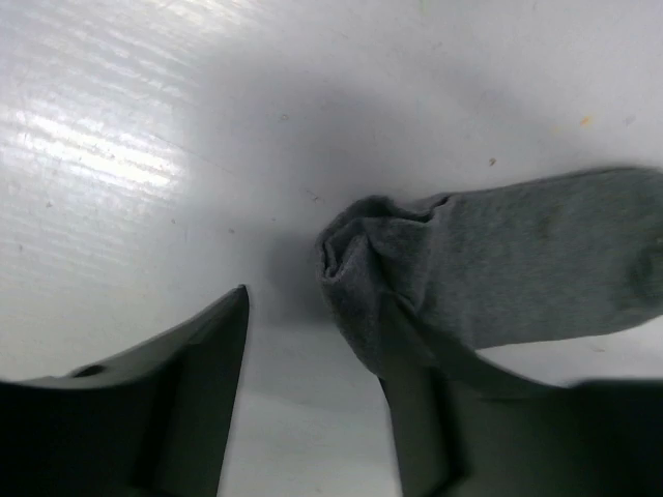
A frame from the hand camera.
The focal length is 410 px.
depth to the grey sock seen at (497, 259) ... 18 cm.
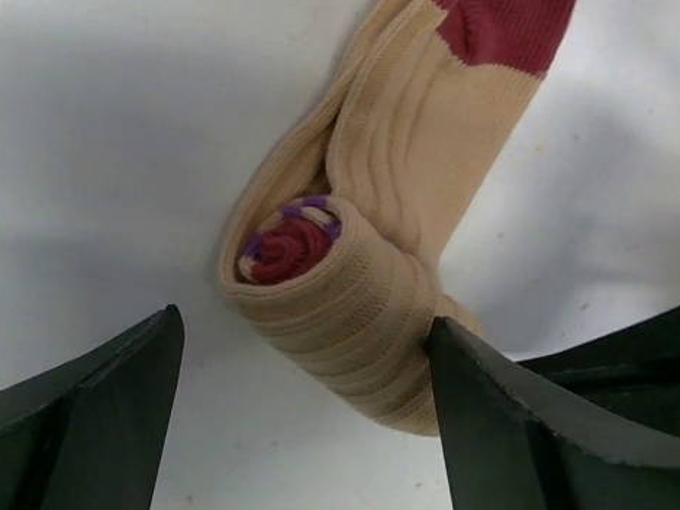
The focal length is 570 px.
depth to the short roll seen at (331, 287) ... 15 cm.
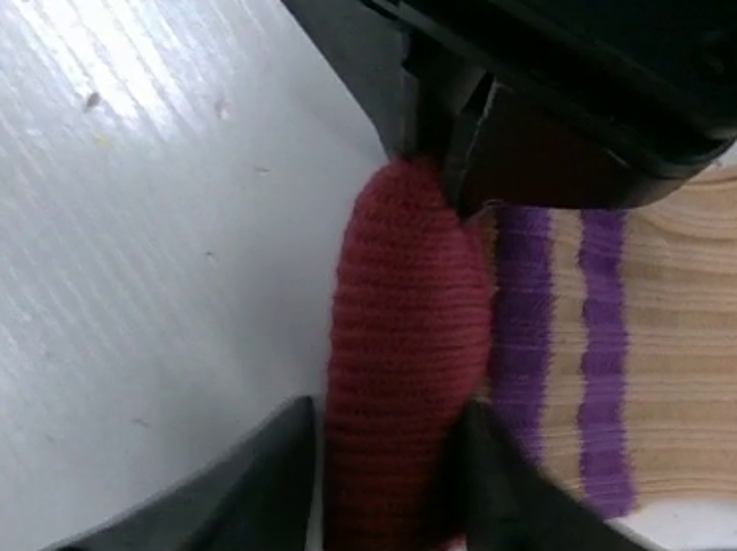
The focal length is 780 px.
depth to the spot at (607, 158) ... 9 cm.
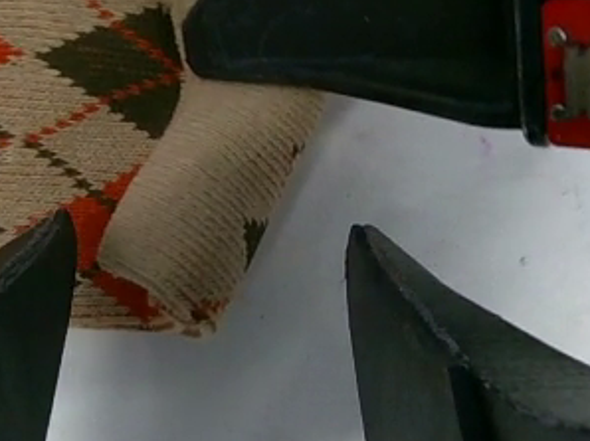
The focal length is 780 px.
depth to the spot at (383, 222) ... 19 cm.
